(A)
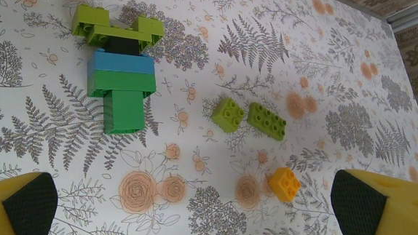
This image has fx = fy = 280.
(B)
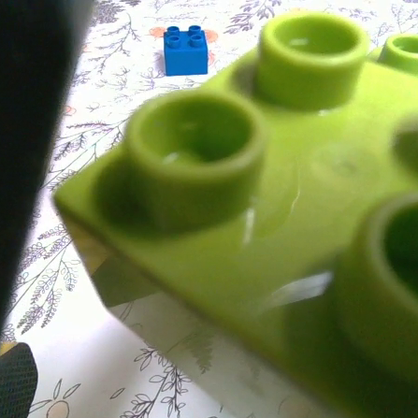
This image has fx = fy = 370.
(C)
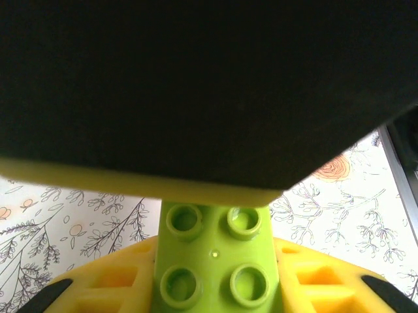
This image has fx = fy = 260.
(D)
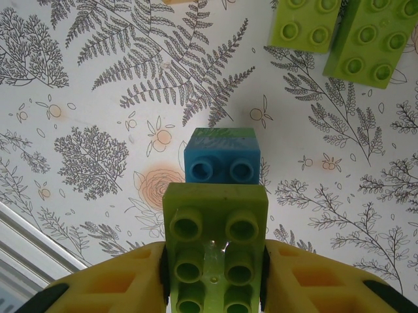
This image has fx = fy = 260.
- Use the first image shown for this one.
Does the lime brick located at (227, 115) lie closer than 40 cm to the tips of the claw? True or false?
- true
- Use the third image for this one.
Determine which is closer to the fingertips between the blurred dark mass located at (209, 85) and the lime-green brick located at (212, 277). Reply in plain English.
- It's the lime-green brick.
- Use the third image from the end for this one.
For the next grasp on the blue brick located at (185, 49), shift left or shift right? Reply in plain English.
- My answer: left.
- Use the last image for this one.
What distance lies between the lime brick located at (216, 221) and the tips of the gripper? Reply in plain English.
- The fingertips are 2.1 cm from the lime brick located at (216, 221).
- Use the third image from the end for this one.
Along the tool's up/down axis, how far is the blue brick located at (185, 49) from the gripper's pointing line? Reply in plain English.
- 7.1 cm up relative to the gripper axis.
